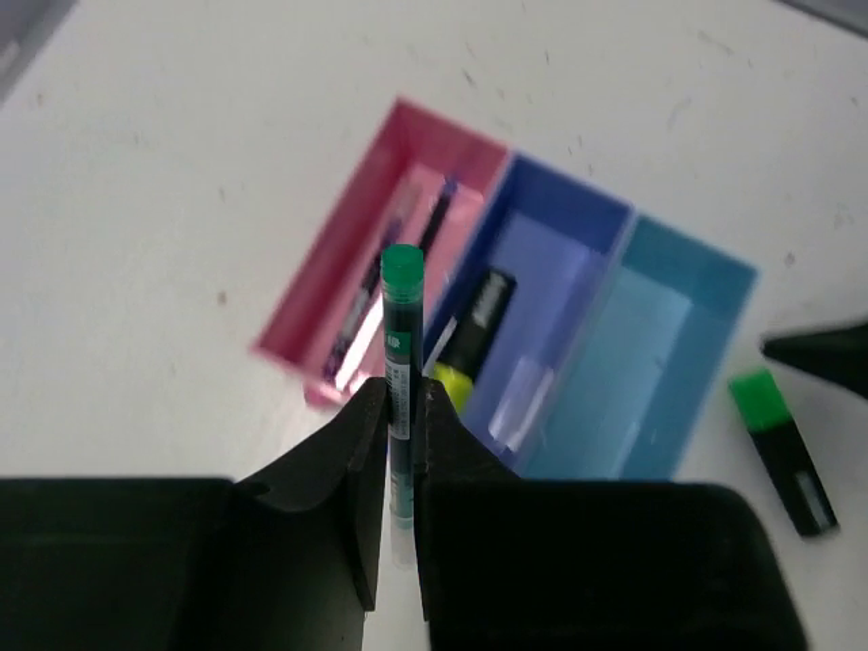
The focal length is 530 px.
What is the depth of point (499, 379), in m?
0.342
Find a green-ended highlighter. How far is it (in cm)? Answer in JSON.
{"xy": [408, 353], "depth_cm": 12.6}
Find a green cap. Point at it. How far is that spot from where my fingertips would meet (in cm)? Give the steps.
Where the fingertips would meet: pixel (404, 390), depth ≈ 14.9 cm
Green cap: pixel (754, 392), depth ≈ 33.1 cm
Forward = object depth − fingertip depth = 33.1 − 14.9 = 18.2 cm
Right of the fingertips ≈ 21.3 cm
Down from the fingertips ≈ 2.2 cm
Total distance = √(forward² + right² + down²) = √(18.2² + 21.3² + 2.2²) = 28.1 cm
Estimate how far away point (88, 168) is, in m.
0.371
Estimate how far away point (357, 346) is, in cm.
34.3
